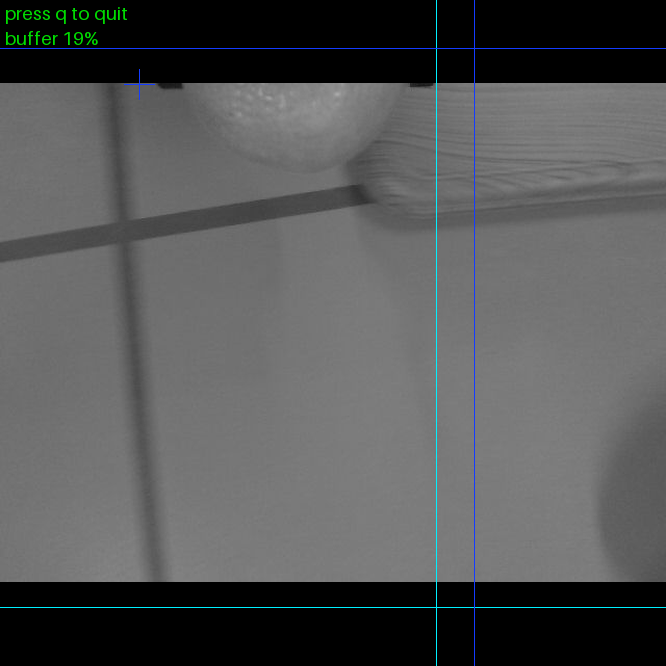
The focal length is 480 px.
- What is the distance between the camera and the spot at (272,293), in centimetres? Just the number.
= 22.3
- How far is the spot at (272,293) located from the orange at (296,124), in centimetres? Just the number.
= 9.4
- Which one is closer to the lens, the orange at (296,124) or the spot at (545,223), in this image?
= orange at (296,124)
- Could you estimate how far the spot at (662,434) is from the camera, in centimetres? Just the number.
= 21.6
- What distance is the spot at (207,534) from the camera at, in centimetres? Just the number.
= 22.4
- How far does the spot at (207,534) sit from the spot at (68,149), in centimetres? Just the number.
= 19.2
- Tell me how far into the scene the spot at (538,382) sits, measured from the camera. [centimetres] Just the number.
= 21.8
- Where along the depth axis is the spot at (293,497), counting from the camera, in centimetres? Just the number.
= 22.2
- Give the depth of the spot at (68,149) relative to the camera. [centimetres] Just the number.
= 22.6
